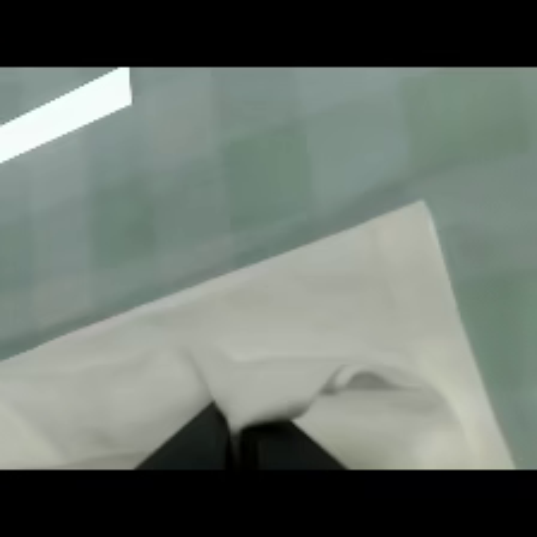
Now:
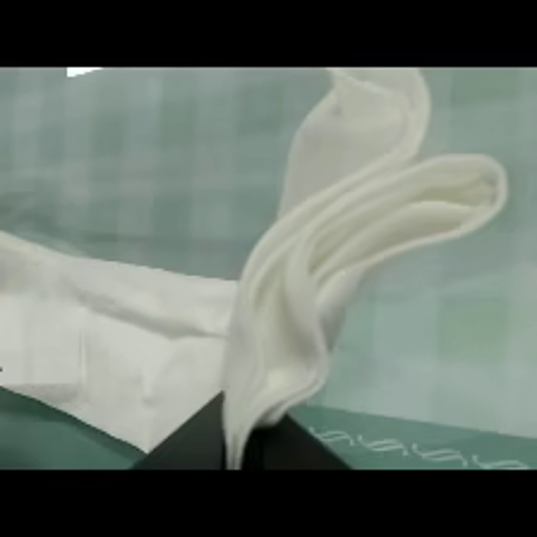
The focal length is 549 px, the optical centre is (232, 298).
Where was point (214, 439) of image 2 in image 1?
on the gripper
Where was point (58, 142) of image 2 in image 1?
out of view
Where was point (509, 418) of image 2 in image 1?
out of view
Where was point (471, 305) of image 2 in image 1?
out of view
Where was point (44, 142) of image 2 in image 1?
out of view
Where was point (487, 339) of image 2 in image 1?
out of view
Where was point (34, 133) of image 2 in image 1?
out of view
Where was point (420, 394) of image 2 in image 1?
out of view
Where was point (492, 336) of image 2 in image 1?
out of view
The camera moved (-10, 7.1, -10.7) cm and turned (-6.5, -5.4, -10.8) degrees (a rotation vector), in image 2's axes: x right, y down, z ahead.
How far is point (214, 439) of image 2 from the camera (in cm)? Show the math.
Same point in image 1: it moves with the camera, so can't triangulate
Depth by eye ≈ 15.0 cm
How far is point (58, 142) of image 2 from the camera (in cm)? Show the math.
Same point in image 1: out of view, so can't triangulate
Depth by eye ≈ 53.1 cm
